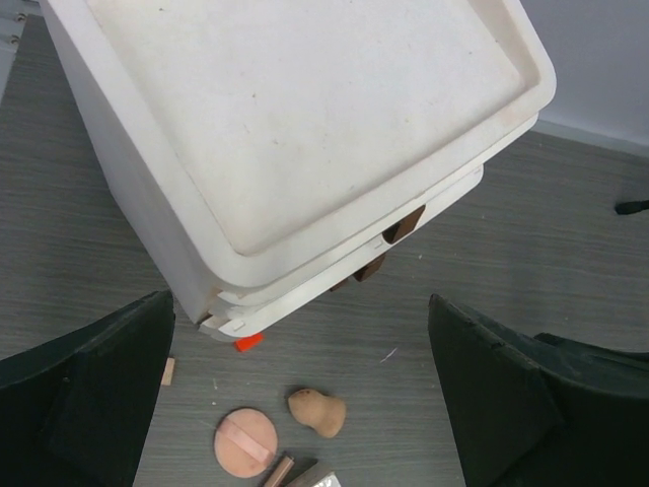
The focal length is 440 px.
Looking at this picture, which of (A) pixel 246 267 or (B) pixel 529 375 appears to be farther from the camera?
(A) pixel 246 267

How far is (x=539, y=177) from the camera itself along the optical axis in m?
0.617

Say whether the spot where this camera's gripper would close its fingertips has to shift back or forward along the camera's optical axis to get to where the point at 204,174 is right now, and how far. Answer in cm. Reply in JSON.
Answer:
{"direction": "forward", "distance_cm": 6.9}

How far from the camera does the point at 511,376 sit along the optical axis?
3.54 inches

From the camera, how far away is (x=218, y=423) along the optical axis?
40.9cm

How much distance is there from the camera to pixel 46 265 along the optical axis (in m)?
0.398

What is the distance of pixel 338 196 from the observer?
0.785 feet

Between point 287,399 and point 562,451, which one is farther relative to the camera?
point 287,399

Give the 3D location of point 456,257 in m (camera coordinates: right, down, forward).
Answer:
(0.161, 0.017, 0.541)

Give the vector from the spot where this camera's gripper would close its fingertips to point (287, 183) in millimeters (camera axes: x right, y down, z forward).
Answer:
(-11, -51, 83)

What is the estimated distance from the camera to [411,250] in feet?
1.718

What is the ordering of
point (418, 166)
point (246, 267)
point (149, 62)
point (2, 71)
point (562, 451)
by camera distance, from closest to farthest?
1. point (562, 451)
2. point (246, 267)
3. point (149, 62)
4. point (418, 166)
5. point (2, 71)

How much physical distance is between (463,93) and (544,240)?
376 millimetres

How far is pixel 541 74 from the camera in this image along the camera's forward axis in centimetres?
29.9

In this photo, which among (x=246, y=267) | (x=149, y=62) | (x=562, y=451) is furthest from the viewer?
(x=149, y=62)

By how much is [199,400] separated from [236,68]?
0.307m

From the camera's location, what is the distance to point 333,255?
24.4 cm

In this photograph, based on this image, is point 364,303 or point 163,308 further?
point 364,303

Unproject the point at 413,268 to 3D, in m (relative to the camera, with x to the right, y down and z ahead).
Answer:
(0.103, 0.029, 0.518)

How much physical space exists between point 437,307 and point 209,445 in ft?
1.128

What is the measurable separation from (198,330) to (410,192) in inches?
10.77

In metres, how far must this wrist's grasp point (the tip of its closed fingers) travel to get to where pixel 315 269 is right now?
0.095

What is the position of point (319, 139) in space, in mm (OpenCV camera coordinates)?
(-3, -58, 244)

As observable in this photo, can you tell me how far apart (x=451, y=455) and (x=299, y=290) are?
0.303 meters

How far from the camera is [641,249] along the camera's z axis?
64.1 cm

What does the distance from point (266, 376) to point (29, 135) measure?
13.30 inches

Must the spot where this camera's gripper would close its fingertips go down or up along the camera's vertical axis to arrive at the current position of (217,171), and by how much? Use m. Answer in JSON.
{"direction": "up", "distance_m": 0.055}
